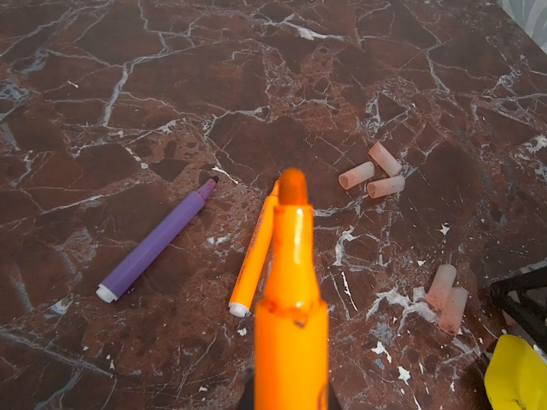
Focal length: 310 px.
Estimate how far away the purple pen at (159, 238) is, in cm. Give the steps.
Actual size ≈ 11.8 cm
Endpoints: (101, 299), (215, 181)
Apparent size = √((215 − 101)² + (299 − 181)²) = 164 px
Depth = focal length × actual size ÷ apparent size = 310 × 11.8 ÷ 164 = 22.3 cm
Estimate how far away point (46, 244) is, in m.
0.229
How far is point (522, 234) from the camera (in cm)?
33.4
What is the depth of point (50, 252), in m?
0.227
